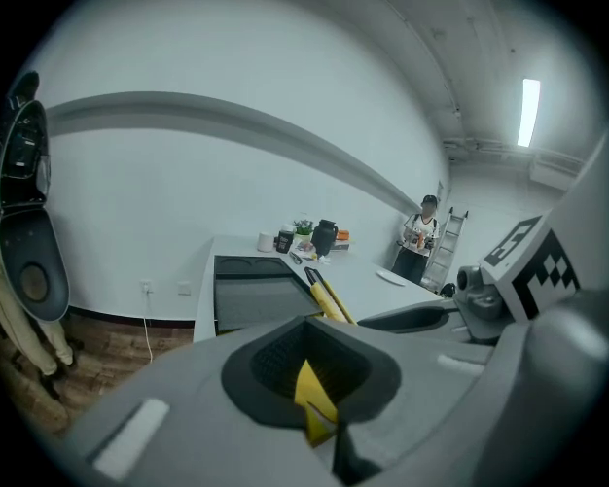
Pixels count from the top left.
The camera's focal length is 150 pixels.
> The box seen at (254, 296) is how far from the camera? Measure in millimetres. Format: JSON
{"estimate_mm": 285}
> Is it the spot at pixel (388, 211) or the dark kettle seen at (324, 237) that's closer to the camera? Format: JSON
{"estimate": "dark kettle seen at (324, 237)"}
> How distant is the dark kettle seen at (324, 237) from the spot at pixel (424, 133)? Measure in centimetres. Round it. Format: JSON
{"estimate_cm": 236}
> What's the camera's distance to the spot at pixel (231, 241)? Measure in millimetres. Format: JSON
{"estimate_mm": 797}
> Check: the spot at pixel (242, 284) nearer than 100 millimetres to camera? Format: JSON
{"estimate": false}
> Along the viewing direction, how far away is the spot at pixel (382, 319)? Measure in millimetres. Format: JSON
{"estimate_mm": 140}
